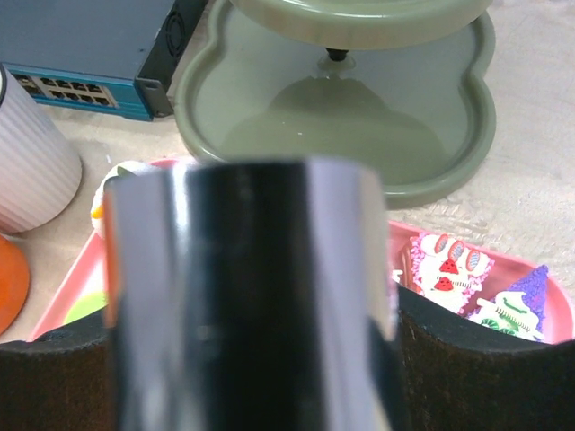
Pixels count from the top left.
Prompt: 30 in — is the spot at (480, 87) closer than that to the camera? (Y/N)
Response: Y

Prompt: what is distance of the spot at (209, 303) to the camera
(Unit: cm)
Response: Maybe 7.6 cm.

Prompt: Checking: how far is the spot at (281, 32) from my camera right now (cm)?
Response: Around 17.4 cm.

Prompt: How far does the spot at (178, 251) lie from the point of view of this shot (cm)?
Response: I'd say 8.0 cm.

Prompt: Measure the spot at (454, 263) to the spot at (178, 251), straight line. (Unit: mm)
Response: Somewhere around 181 mm.

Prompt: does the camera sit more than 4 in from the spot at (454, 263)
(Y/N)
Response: Y

